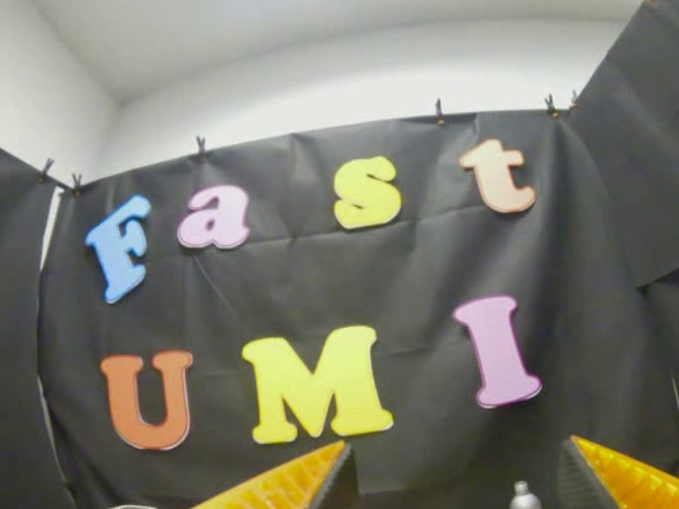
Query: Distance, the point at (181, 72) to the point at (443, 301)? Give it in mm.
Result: 2230 millimeters.
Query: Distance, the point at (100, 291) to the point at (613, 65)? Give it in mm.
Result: 1667 millimeters.
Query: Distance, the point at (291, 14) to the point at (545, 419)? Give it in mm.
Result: 2367 millimeters.
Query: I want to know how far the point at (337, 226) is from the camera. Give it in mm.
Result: 1144 millimeters.
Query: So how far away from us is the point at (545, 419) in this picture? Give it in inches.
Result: 32.9 inches.
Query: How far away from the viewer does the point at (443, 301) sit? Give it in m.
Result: 1.005 meters.
